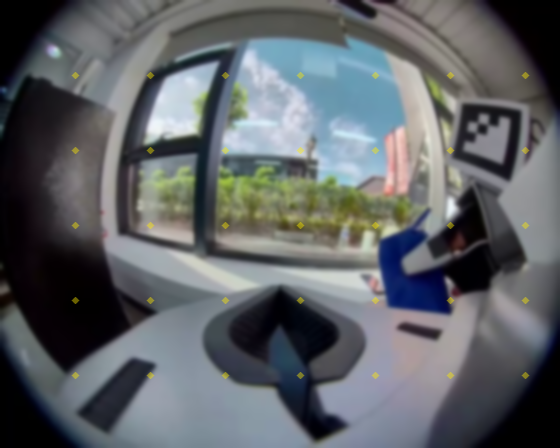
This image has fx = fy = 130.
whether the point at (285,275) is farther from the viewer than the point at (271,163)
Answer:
No
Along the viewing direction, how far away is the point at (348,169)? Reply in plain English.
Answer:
The z-distance from the camera to the point at (348,169) is 73.1 cm.
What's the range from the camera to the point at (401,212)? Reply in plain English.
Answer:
From the lens, the point at (401,212) is about 76.4 cm away.
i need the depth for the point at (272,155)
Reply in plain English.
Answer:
Seen from the camera, the point at (272,155) lies at a depth of 72.9 cm.
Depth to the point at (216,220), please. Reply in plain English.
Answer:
As far as I can tell, the point at (216,220) is 78.2 cm from the camera.
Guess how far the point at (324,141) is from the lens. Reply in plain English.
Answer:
Seen from the camera, the point at (324,141) lies at a depth of 70.8 cm.
